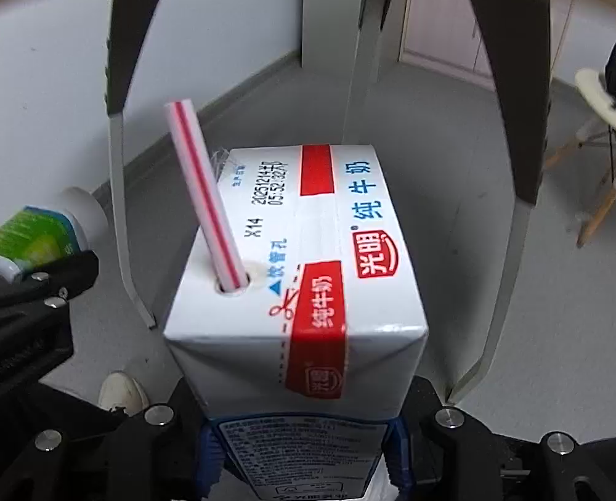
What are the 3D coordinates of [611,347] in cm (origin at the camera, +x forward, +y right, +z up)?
(73.4, 79.5, -25.5)

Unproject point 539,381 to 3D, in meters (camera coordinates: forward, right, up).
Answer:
(0.696, 0.517, -0.291)

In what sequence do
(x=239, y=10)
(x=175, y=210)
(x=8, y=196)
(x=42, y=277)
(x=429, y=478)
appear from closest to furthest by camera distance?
1. (x=429, y=478)
2. (x=42, y=277)
3. (x=8, y=196)
4. (x=175, y=210)
5. (x=239, y=10)

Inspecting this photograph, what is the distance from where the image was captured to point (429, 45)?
1637 millimetres

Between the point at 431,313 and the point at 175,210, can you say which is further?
the point at 175,210

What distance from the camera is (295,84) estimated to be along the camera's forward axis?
153.7 centimetres

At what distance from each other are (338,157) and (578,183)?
1.51 m

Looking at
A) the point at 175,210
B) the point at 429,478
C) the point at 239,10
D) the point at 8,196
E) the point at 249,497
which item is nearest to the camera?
the point at 429,478

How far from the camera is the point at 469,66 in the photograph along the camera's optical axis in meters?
1.61

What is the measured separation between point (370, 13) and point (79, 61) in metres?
0.70

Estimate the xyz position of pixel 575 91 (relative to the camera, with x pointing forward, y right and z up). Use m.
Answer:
(1.731, 1.620, 0.965)

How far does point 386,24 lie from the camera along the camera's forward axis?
137.7 cm

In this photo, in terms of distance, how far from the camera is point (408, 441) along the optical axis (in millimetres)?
71

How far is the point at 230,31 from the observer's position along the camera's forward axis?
1189mm

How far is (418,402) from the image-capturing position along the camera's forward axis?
83 millimetres

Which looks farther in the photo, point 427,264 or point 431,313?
point 427,264

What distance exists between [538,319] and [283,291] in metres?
0.95

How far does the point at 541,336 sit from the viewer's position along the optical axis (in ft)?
2.52

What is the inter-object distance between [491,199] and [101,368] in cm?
115.6

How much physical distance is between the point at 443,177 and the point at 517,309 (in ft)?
1.62

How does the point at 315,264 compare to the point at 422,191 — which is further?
the point at 422,191

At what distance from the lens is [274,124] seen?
4.288 ft

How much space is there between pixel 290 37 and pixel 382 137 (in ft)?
2.45
